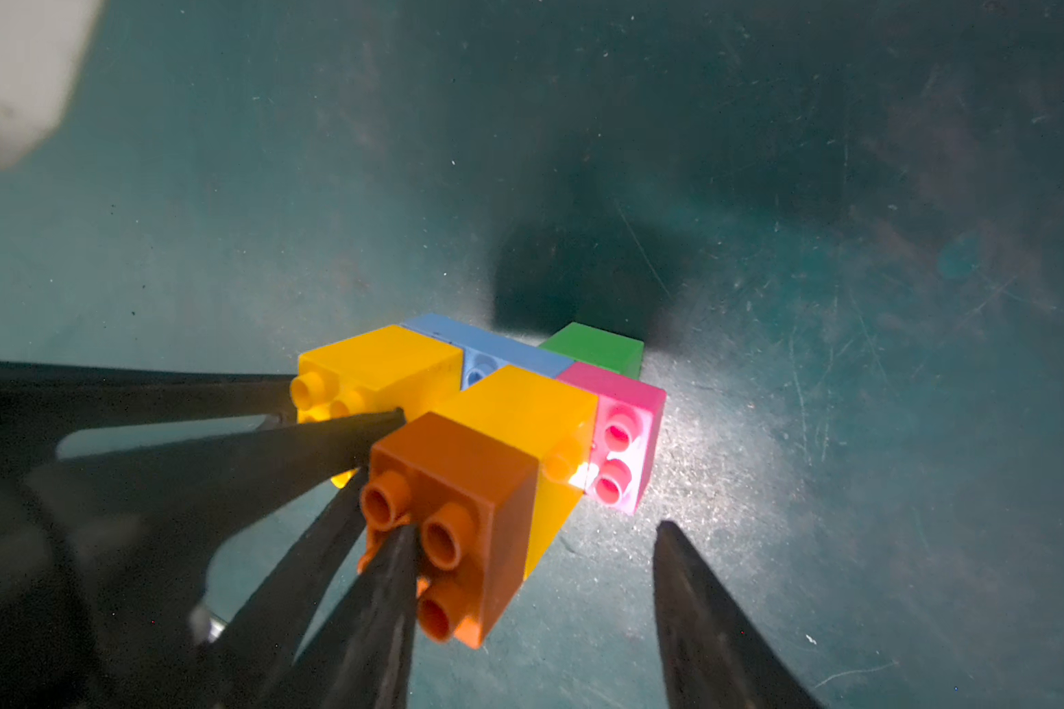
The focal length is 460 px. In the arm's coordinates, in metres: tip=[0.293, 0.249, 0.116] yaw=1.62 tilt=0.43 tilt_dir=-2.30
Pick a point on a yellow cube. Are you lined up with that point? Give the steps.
Yellow cube: pixel (521, 407)
Going straight down, the gripper lands at: (524, 555)
Gap right in the picture ≈ -0.009 m
Gap up in the picture ≈ 0.019 m
Picture right, in the arm's axes = (cos(yaw), sin(yaw)) = (cos(1.62), sin(1.62)) = (-0.049, 0.999)
Picture up, in the arm's axes = (-sin(yaw), cos(yaw)) = (-0.999, -0.049)
Move = gap right · picture right + gap up · picture up = -0.009 · (-0.049, 0.999) + 0.019 · (-0.999, -0.049) = (-0.019, -0.010) m
New position = tip + move = (0.293, 0.249) + (-0.019, -0.010) = (0.274, 0.239) m
Length of the move = √((-0.019)² + (-0.010)²) = 0.021 m
Lined up (within 0.02 m)? 0.021 ≥ 0.02, so no
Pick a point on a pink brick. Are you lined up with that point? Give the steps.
Pink brick: pixel (631, 402)
Going straight down, the gripper lands at: (524, 555)
Gap right in the picture ≈ 0.017 m
Gap up in the picture ≈ 0.018 m
Picture right, in the arm's axes = (cos(yaw), sin(yaw)) = (cos(1.62), sin(1.62)) = (-0.049, 0.999)
Picture up, in the arm's axes = (-sin(yaw), cos(yaw)) = (-0.999, -0.049)
Move = gap right · picture right + gap up · picture up = 0.017 · (-0.049, 0.999) + 0.018 · (-0.999, -0.049) = (-0.019, 0.016) m
New position = tip + move = (0.293, 0.249) + (-0.019, 0.016) = (0.274, 0.265) m
Length of the move = √((-0.019)² + 0.016²) = 0.025 m
Lined up (within 0.02 m)? 0.025 ≥ 0.02, so no
